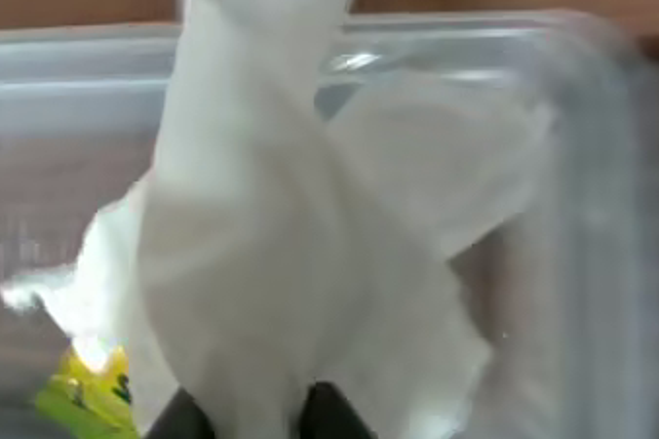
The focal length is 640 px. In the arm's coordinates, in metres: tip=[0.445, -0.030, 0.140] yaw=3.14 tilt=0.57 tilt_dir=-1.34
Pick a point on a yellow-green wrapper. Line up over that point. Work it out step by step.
Yellow-green wrapper: at (88, 395)
Where the gripper would land: (251, 413)
Offset right in the picture ≈ -0.064 m
Offset up in the picture ≈ -0.020 m, after correcting for the viewing angle (in raw pixels, the point is above the landing spot)
Picture right, in the arm's axes = (cos(yaw), sin(yaw)) = (cos(3.14), sin(3.14)) = (-1.000, 0.002)
Picture up, in the arm's axes = (-sin(yaw), cos(yaw)) = (-0.002, -1.000)
Move = offset right · picture right + offset up · picture up = -0.064 · (-1.000, 0.002) + (-0.020) · (-0.002, -1.000) = (0.064, 0.020) m
Goal = tip + move = (0.445, -0.030) + (0.064, 0.020) = (0.509, -0.010) m
Length of the move = √(0.064² + 0.020²) = 0.067 m
Lined up to begin with (within 0.02 m)? 0.067 ≥ 0.02, so no
